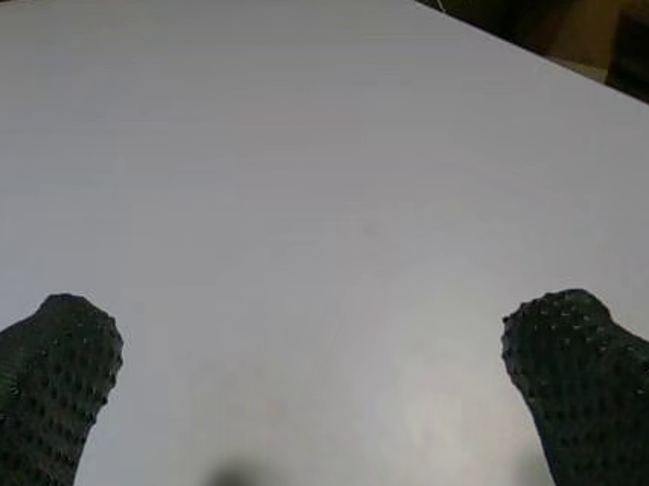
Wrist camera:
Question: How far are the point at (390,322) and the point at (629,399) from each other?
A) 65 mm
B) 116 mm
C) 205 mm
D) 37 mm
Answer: B

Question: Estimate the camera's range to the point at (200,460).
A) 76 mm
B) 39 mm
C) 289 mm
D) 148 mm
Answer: D

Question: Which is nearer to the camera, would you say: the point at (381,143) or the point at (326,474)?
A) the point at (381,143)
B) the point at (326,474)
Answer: B

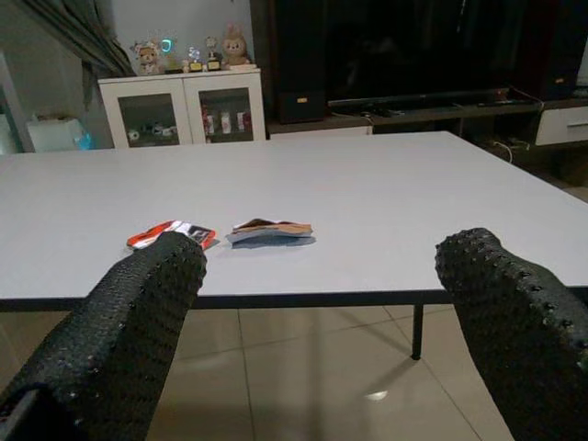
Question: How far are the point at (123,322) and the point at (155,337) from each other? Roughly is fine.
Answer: 12 mm.

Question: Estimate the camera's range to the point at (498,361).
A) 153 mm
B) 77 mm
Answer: B

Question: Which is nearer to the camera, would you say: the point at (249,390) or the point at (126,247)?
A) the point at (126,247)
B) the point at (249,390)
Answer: A

